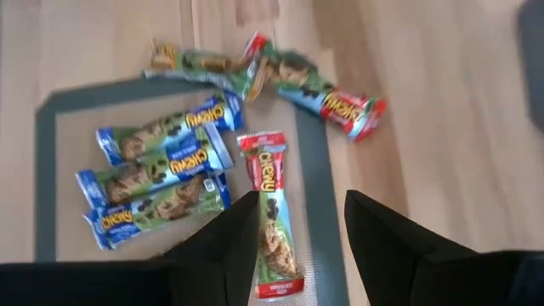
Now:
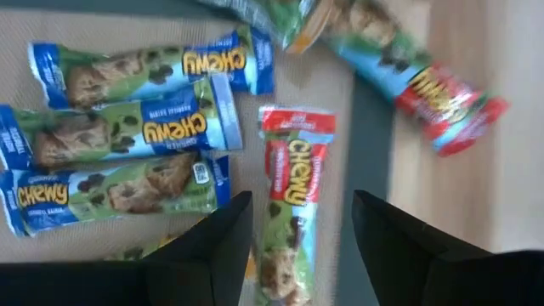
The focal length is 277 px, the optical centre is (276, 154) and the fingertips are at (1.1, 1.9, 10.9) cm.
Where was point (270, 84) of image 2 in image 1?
[242, 122]
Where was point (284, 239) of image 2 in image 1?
[265, 214]
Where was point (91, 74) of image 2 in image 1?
[134, 139]
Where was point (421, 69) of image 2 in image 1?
[326, 93]
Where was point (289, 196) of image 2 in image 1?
[264, 187]
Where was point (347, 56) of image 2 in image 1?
[284, 94]
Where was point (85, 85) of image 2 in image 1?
[131, 147]
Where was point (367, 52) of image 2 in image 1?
[294, 89]
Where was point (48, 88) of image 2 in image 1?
[109, 154]
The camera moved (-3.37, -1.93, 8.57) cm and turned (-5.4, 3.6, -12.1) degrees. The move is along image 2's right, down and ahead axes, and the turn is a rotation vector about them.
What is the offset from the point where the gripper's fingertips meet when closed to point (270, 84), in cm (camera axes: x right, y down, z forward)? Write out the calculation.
Same point in image 1: (242, 122)
Lens distortion: small
Without the rotation = (242, 122) rotated by (5.4, -3.6, 12.1) degrees = (234, 86)
Shift in x = 234 − 270 = -36 px
Pixels from centre = 234 − 276 = -42 px
Depth = (focal length × move right − pixels from centre × move ahead) ÷ shift = (277 × (-3.37) − (-42) × 8.57) ÷ (-36) = (-933.49 − (-359.94)) ÷ (-36) = -573.55 ÷ (-36) = 15.9 cm
Right of the camera = (x − centre x) × depth ÷ focal length = (270 − 276) × 15.9 ÷ 277 = -0.3 cm
Down from the camera = (y − centre y) × depth ÷ focal length = (84 − 154) × 15.9 ÷ 277 = -4.0 cm
Offset = (right, down, depth) − fingertips = (-0.3, -4.0, 15.9) − (1.1, 1.9, 10.9) = (-1.4, -5.9, 5.0) cm
Would closing now pinch that exact spot? no
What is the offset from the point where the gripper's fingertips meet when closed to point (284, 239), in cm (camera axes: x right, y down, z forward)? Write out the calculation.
Same point in image 1: (265, 214)
Lens distortion: small
Without the rotation = (265, 214) rotated by (5.4, -3.6, 12.1) degrees = (238, 182)
Shift in y = 182 − 239 = -57 px
Pixels from centre = 182 − 154 = 28 px
Depth = (focal length × move down − pixels from centre × move ahead) ÷ shift = (277 × (-1.93) − 28 × 8.57) ÷ (-57) = (-534.61 − 239.96) ÷ (-57) = -774.57 ÷ (-57) = 13.6 cm
Right of the camera = (x − centre x) × depth ÷ focal length = (284 − 276) × 13.6 ÷ 277 = 0.4 cm
Down from the camera = (y − centre y) × depth ÷ focal length = (239 − 154) × 13.6 ÷ 277 = 4.2 cm
Offset = (right, down, depth) − fingertips = (0.4, 4.2, 13.6) − (1.1, 1.9, 10.9) = (-0.7, 2.3, 2.7) cm
Would closing now pinch that exact spot? no
